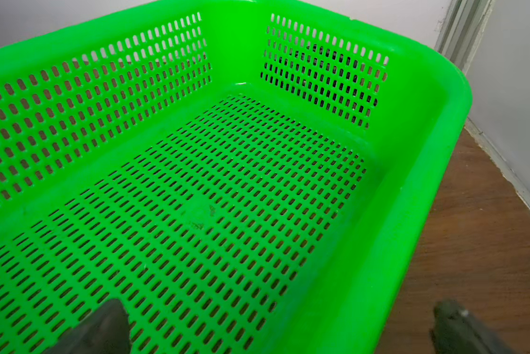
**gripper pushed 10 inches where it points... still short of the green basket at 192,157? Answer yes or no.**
no

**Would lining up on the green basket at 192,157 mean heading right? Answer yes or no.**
no

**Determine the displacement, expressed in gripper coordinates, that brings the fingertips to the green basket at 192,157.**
3.0 inches left, then 1.9 inches down, then 7.0 inches forward

